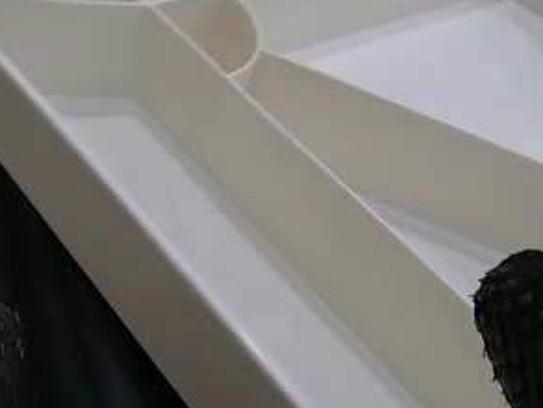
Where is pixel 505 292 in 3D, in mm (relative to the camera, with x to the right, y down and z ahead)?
(29, 11, 97)

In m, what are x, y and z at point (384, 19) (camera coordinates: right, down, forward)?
(0.042, -0.068, 0.289)

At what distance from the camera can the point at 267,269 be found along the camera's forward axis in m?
0.19

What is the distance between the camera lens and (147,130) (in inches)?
8.42

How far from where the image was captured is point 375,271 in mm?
171

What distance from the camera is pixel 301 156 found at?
183mm

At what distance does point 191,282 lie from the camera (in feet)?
0.46

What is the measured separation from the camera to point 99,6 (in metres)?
0.20

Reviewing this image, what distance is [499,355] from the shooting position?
9.8cm

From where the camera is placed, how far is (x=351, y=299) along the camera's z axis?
0.582 feet

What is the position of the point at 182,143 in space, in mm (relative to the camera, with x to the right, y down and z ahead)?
(-25, -17, 212)

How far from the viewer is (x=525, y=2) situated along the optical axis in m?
0.34
